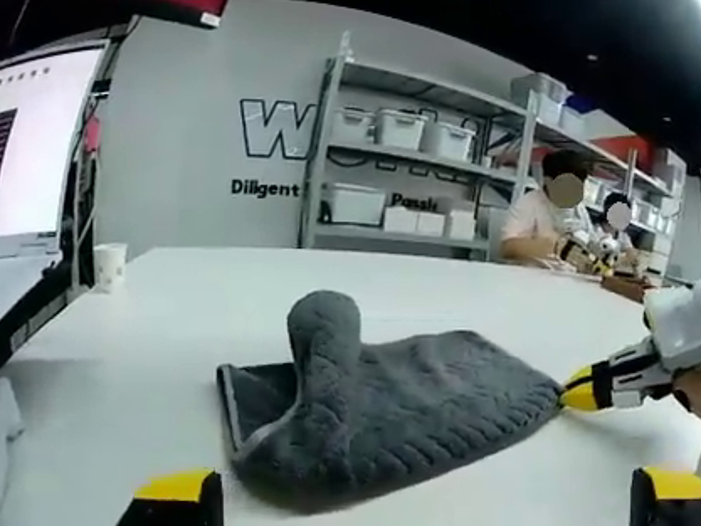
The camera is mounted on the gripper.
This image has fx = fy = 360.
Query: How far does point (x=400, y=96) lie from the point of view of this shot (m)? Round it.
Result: It's about 2.59 m away.
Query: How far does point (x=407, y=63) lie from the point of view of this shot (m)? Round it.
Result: It's about 2.66 m away.
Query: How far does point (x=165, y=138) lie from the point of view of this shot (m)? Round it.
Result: It's about 2.33 m away.
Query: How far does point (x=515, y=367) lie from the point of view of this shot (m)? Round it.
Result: It's about 0.38 m away.
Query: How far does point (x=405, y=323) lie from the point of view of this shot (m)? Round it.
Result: It's about 0.57 m away.
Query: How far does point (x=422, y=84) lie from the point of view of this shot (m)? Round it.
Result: It's about 2.27 m away.
